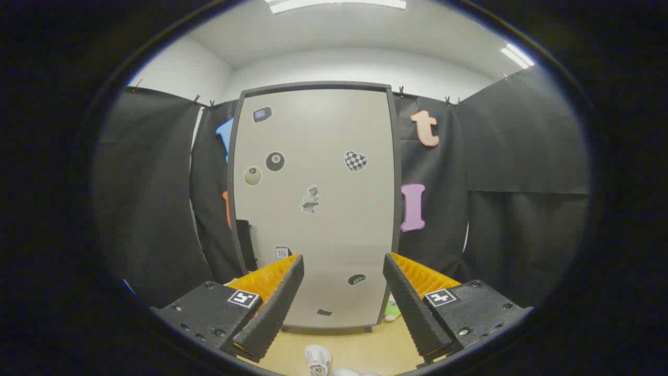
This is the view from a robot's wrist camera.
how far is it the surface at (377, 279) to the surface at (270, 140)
448 mm
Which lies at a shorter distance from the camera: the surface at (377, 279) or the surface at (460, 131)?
the surface at (377, 279)
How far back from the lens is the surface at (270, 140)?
340 mm
